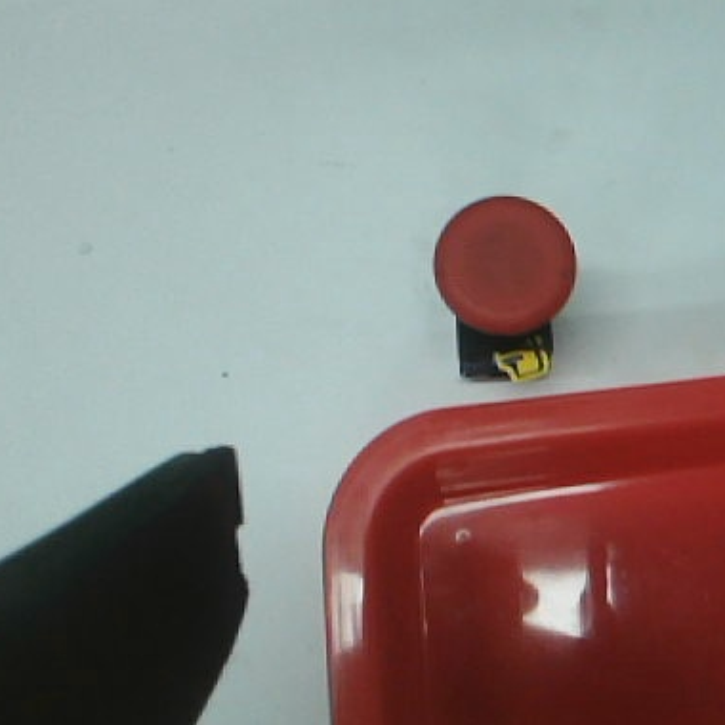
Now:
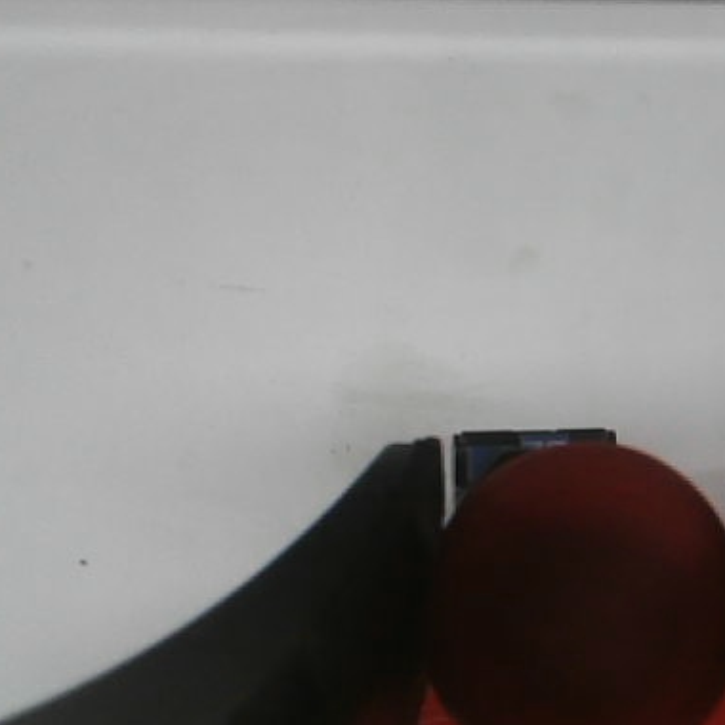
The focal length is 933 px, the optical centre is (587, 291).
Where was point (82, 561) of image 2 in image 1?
[225, 374]
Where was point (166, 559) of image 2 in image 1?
[289, 369]
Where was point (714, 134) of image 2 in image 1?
[709, 41]
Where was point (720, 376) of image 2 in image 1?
[723, 228]
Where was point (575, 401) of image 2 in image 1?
[605, 249]
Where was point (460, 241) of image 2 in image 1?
[507, 128]
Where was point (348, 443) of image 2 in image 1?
[425, 282]
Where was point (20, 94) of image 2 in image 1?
[159, 26]
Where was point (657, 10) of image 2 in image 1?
out of view
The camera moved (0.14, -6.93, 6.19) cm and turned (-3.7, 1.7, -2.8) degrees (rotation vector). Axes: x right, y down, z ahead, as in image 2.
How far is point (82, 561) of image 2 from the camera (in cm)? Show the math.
Same point in image 1: (225, 374)
Lens distortion: small
Corrected for the turn = (225, 374) rotated by (3.7, -1.7, 2.8) degrees = (192, 296)
Parallax in y = 296 - 561 = -265 px
Pixels from centre = 296 - 291 = 5 px
Depth = (focal length × move down - pixels from centre × move ahead) / parallax = (933 × (-6.93) - 5 × 6.19) / (-265) = (-6465.69 - 30.95) / (-265) = -6496.64 / (-265) = 24.5 cm
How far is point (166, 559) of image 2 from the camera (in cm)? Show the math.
Same point in image 1: (289, 369)
Lens distortion: small
Corrected for the turn = (289, 369) rotated by (3.7, -1.7, 2.8) degrees = (257, 294)
Parallax in y = 294 - 559 = -265 px
Pixels from centre = 294 - 291 = 3 px
Depth = (focal length × move down - pixels from centre × move ahead) / parallax = (933 × (-6.93) - 3 × 6.19) / (-265) = (-6465.69 - 18.57) / (-265) = -6484.26 / (-265) = 24.5 cm
